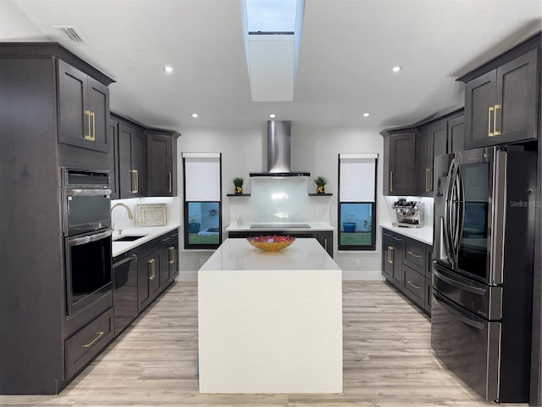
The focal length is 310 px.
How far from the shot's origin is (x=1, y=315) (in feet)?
7.57

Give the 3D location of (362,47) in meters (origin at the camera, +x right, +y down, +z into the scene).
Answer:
(0.73, -1.24, 2.47)

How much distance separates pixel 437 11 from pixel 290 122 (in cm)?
303

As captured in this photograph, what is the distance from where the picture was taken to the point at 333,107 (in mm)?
4070

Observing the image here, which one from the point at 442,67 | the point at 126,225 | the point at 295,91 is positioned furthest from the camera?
the point at 126,225

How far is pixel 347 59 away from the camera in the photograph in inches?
105

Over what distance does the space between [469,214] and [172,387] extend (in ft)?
8.89

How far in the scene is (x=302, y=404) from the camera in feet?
7.32

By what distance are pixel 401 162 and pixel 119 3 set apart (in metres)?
4.26

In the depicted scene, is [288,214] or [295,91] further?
[288,214]

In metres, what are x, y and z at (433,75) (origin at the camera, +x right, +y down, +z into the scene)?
(1.55, -1.22, 2.96)

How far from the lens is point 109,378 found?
2.58 metres

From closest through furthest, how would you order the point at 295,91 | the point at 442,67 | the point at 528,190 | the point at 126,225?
1. the point at 528,190
2. the point at 442,67
3. the point at 295,91
4. the point at 126,225

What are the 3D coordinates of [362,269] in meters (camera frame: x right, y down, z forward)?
(1.58, 1.14, 5.36)

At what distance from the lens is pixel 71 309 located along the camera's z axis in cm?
239

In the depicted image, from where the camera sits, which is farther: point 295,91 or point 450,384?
point 295,91

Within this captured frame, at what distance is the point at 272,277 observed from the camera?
7.52 ft

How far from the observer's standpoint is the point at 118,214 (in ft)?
14.7

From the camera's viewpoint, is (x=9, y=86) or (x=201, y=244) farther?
(x=201, y=244)

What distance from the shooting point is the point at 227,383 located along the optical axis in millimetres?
2350

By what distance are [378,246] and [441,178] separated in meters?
2.74

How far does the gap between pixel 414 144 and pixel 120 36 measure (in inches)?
165

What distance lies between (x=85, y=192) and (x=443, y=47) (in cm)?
309
